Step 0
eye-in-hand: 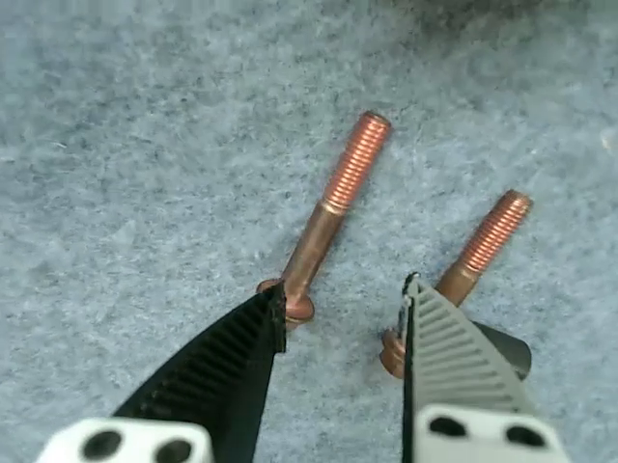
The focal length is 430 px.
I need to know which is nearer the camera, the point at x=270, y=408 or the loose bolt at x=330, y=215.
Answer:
The loose bolt at x=330, y=215.
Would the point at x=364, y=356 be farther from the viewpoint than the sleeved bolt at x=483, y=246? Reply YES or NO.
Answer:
YES.
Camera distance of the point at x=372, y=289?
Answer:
About 0.154 m.
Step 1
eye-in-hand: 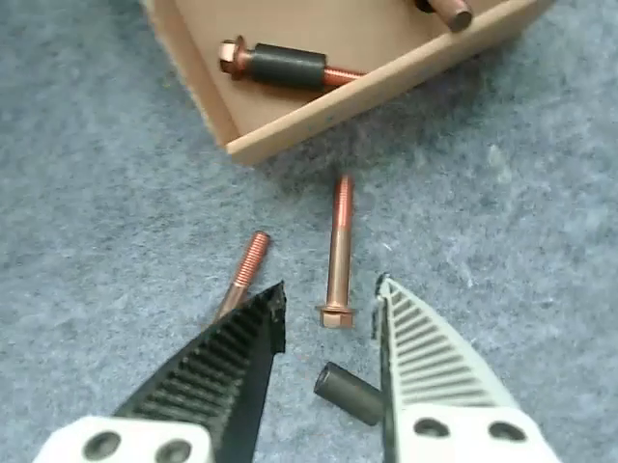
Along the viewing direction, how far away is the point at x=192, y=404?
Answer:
About 0.085 m.
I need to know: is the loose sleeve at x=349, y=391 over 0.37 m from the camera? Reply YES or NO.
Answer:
NO.
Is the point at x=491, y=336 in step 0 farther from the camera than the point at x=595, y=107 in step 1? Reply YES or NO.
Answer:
NO.
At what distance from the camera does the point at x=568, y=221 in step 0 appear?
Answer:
About 0.141 m.
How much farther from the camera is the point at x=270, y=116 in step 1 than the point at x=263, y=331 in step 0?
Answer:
0.108 m.
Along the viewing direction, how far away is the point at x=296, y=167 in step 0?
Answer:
About 0.131 m.
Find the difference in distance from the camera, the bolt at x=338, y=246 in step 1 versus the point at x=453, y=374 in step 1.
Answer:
About 0.125 m.
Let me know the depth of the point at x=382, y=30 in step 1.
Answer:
About 0.215 m.
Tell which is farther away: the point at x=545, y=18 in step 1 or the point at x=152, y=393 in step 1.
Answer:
The point at x=545, y=18 in step 1.
